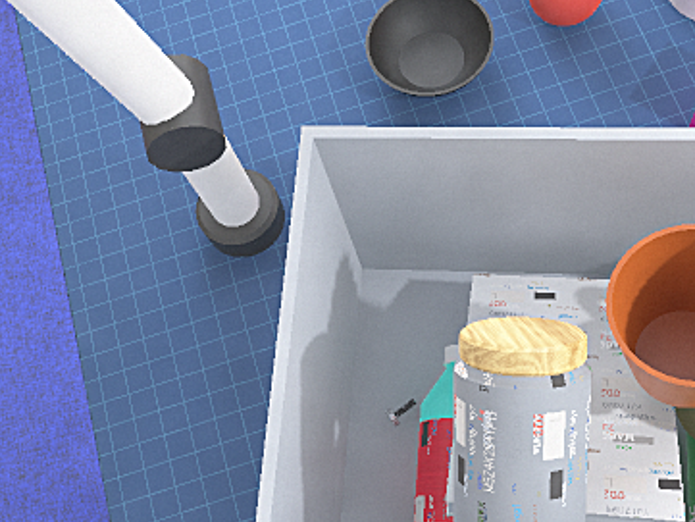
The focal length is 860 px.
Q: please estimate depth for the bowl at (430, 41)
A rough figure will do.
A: around 807 millimeters
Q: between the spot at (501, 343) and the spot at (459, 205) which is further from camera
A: the spot at (459, 205)
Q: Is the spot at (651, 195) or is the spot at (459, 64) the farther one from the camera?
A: the spot at (459, 64)
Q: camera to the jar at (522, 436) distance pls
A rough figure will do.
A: around 426 millimeters
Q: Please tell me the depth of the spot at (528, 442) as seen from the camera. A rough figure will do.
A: around 426 millimeters
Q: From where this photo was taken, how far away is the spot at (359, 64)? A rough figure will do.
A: around 814 millimeters
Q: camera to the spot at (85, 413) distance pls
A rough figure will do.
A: around 1439 millimeters
